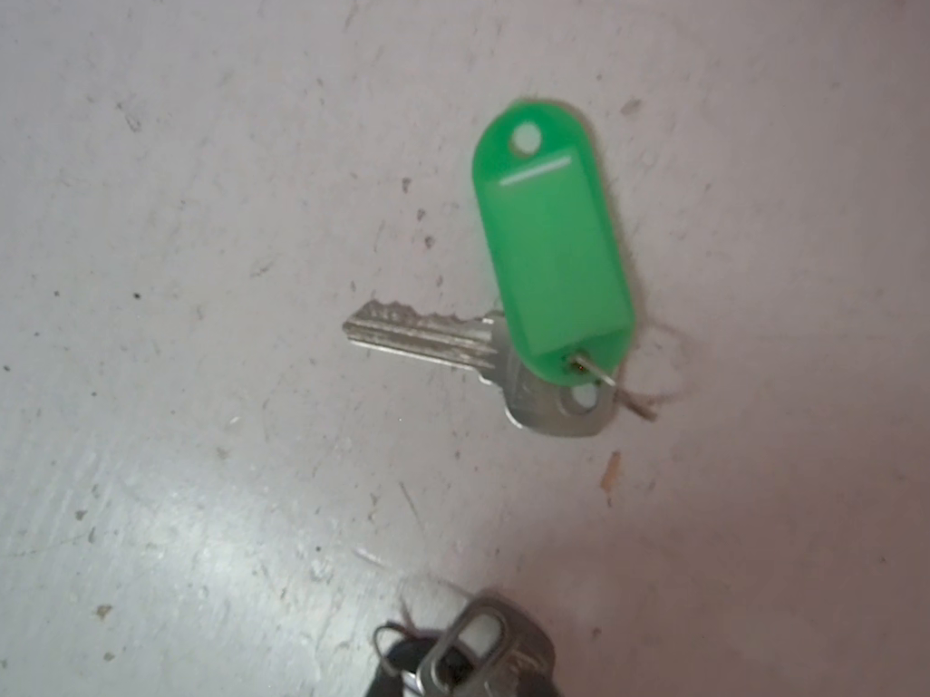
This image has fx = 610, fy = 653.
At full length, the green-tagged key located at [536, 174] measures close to 5 centimetres.
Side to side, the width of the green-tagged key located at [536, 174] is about 2 centimetres.
